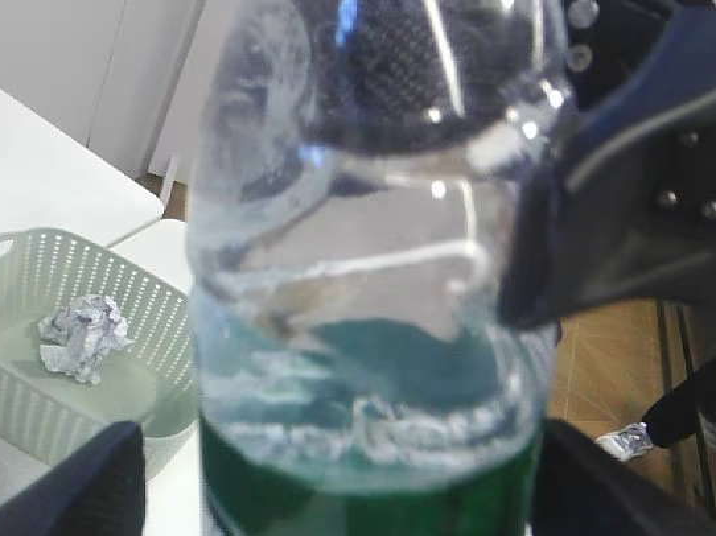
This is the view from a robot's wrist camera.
> How far back from the lens is the waste paper at (83,337)?
534 mm.
> Give me the width of the waste paper at (83,337), please.
75 mm.
